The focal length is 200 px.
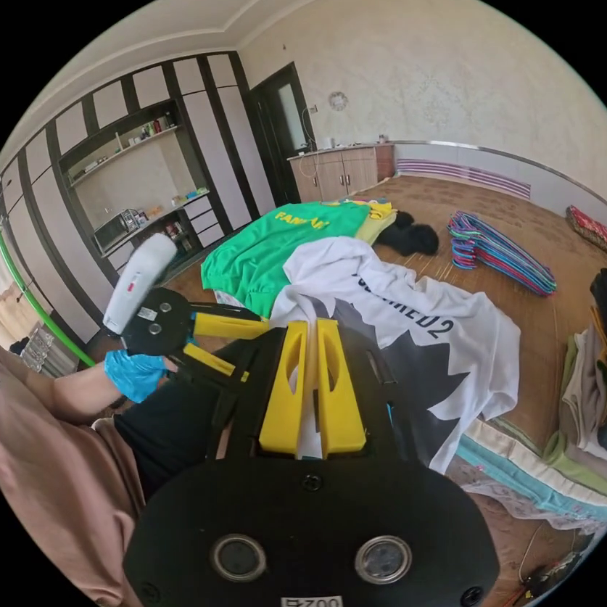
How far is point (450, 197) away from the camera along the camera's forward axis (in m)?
1.197

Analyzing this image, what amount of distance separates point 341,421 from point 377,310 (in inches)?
17.47

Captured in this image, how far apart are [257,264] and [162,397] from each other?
526mm

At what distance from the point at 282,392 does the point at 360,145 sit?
2.529m

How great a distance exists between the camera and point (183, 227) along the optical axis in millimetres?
3012

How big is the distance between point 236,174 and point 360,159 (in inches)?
90.37

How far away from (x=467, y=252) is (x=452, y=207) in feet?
2.729

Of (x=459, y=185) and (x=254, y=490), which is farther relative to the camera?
(x=459, y=185)

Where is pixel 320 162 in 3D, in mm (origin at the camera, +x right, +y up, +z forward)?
(201, 1794, 2240)

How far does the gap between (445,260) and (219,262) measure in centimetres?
94.7

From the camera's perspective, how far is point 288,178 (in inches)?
131.44

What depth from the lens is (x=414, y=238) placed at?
2.148 feet

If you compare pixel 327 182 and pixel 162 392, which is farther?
pixel 327 182

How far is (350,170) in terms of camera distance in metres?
2.063

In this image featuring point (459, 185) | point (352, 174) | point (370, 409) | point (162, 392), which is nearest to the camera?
point (370, 409)

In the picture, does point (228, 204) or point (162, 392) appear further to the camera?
point (228, 204)

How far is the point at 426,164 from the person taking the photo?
1731 mm

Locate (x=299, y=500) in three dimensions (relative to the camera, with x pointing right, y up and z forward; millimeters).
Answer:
(-2, -49, 36)

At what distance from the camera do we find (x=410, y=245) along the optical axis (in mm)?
664

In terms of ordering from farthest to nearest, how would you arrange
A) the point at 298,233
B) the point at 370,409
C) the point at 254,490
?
the point at 298,233 > the point at 370,409 > the point at 254,490

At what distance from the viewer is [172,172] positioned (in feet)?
9.181

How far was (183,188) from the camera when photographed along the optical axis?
3.038 m

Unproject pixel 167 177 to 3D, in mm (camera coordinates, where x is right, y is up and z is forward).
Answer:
(-2417, 2292, 2773)
